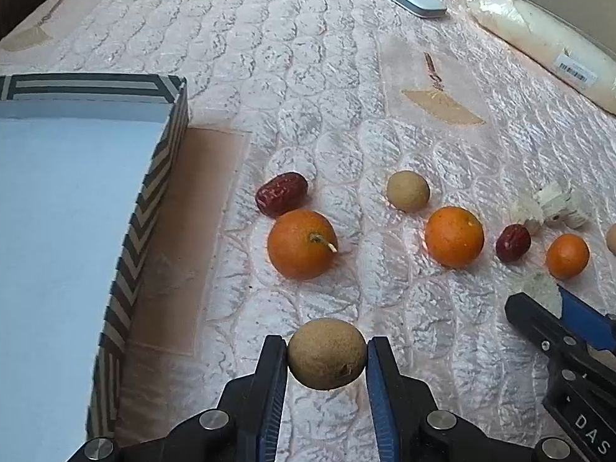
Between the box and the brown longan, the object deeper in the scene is the box.
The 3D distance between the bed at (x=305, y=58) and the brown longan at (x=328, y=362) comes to twenty-five centimetres.
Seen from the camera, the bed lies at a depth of twenty-seven centimetres.
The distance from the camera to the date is nineteen centimetres.
